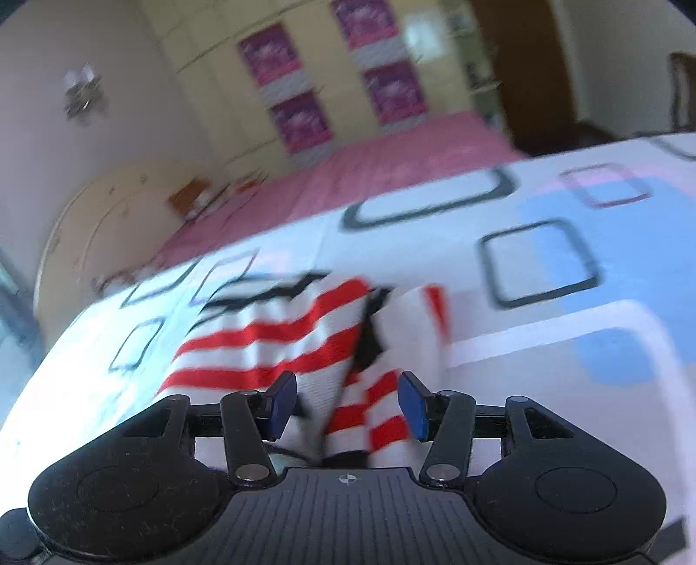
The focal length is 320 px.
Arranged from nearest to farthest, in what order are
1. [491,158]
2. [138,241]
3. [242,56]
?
[491,158] < [138,241] < [242,56]

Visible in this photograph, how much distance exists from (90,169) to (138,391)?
5.581 feet

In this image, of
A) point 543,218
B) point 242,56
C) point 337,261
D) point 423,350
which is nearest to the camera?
point 423,350

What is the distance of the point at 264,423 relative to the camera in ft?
0.291

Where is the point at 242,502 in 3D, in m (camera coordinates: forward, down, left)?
(0.048, 0.036, 0.019)

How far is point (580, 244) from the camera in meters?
0.264

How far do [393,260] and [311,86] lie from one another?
229.9 centimetres

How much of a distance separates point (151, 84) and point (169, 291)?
2244 millimetres

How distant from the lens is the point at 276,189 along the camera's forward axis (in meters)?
1.834

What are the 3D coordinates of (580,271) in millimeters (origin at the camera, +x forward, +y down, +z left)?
(242, -27, -212)

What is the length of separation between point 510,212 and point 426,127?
152.2 centimetres

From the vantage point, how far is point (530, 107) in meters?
2.252

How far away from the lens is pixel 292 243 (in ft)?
1.620

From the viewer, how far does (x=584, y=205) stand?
0.302m

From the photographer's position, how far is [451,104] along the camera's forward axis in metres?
2.038

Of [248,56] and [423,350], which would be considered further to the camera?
[248,56]

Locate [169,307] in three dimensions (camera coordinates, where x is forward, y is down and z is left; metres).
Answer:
(0.512, 0.010, 0.317)

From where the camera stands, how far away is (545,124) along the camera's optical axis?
2.326 metres

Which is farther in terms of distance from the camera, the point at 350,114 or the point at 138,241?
the point at 350,114

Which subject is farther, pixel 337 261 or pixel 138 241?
pixel 138 241

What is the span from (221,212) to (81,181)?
36.25 inches

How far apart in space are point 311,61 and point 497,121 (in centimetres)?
166.4

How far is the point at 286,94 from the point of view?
2072 millimetres
